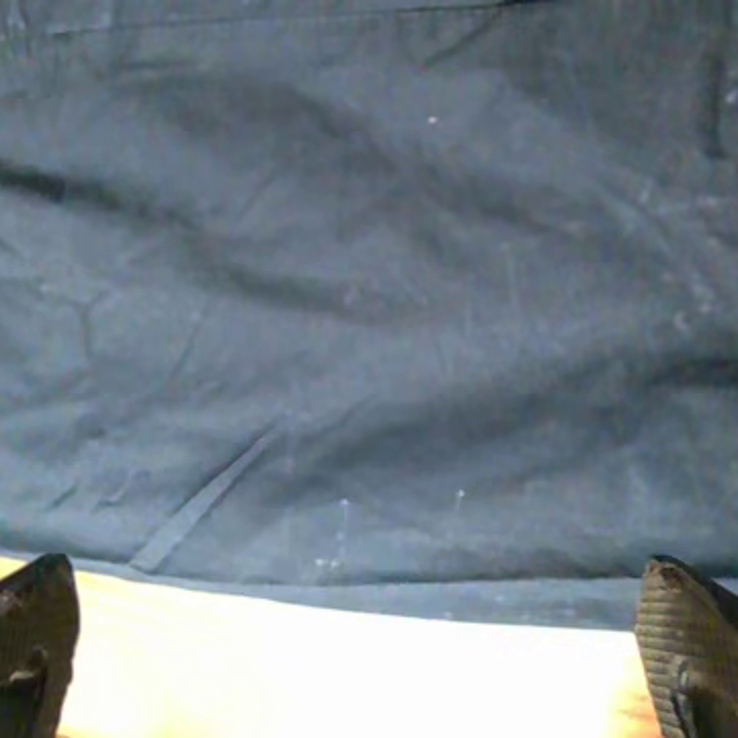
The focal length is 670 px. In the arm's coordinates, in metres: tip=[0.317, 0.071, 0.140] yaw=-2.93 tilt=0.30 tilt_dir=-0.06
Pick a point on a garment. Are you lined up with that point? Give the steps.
Garment: pixel (382, 306)
Spot straight below the gripper: (481, 323)
Error right in the image ~ -0.036 m
Error up in the image ~ 0.003 m
Image right, in the arm's axes = (cos(yaw), sin(yaw)) = (cos(-2.93), sin(-2.93)) = (-0.978, -0.210)
Image up, in the arm's axes = (-sin(yaw), cos(yaw)) = (0.210, -0.978)
Move = error right * image right + error up * image up = -0.036 * (-0.978, -0.210) + 0.003 * (0.210, -0.978) = (0.036, 0.005) m
New position = tip + move = (0.317, 0.071) + (0.036, 0.005) = (0.353, 0.076) m
Length of the move = sqrt(0.036**2 + 0.005**2) = 0.036 m
Lined up (within 0.02 m)? 0.036 >= 0.02, so no
